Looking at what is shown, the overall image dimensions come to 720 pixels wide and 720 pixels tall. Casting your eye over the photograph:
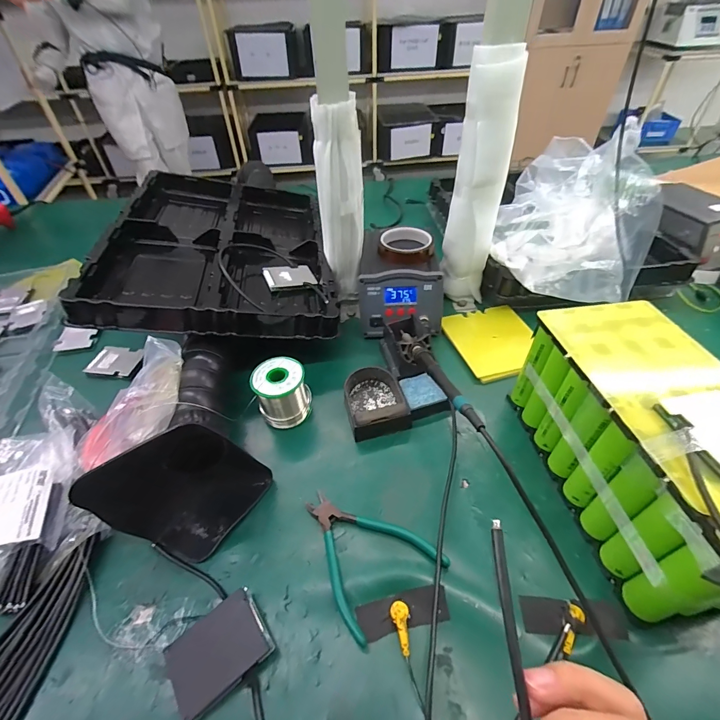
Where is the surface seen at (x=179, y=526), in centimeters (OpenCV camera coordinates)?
(-19.8, 18.3, 40.8)

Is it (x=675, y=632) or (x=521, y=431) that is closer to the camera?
(x=675, y=632)

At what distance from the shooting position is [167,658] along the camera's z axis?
1.078ft

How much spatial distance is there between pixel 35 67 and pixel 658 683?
7.046 feet

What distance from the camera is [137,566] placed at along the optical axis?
0.387 m

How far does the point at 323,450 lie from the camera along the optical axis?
18.91 inches

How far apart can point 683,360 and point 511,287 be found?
278 millimetres

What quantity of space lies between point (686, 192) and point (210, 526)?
42.73 inches

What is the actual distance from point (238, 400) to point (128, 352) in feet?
0.803

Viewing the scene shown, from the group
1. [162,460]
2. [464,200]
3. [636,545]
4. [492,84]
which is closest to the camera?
[636,545]

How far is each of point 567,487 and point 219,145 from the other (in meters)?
2.808

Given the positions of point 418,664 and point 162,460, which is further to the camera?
point 162,460

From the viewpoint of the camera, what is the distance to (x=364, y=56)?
7.358 ft

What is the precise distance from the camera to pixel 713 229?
2.224 feet

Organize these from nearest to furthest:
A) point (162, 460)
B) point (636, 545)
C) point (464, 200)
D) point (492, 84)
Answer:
point (636, 545), point (162, 460), point (492, 84), point (464, 200)

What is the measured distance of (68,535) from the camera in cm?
38.7

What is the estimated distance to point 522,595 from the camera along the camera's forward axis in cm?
34.6

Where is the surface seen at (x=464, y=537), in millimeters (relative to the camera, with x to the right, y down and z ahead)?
(110, 186, 389)

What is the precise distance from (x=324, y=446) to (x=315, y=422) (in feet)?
0.149

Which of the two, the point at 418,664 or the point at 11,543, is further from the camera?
the point at 11,543

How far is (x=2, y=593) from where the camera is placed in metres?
0.359

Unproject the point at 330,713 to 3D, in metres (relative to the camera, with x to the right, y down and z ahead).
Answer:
(-0.024, 0.288, 0.303)

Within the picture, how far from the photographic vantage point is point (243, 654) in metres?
0.316
